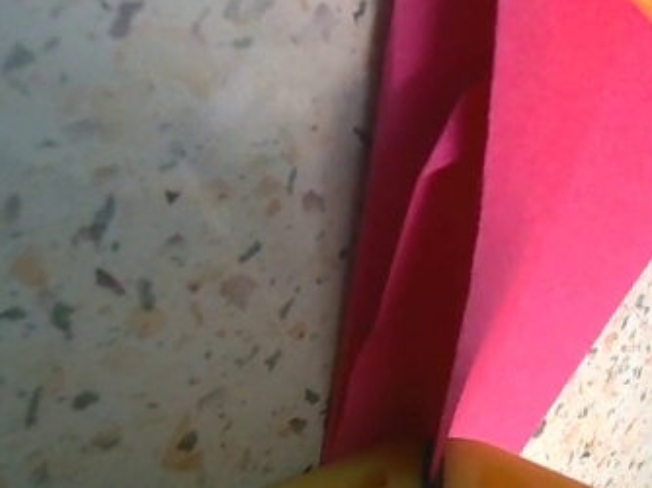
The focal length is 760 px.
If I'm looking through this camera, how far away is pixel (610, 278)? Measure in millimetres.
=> 110 millimetres
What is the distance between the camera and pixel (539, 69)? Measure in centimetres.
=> 7.6 centimetres
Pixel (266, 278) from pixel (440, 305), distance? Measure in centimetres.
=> 2.2 centimetres
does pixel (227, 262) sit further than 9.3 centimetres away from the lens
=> no
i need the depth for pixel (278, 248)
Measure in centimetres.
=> 6.8 centimetres
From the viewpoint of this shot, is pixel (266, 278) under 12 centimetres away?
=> yes
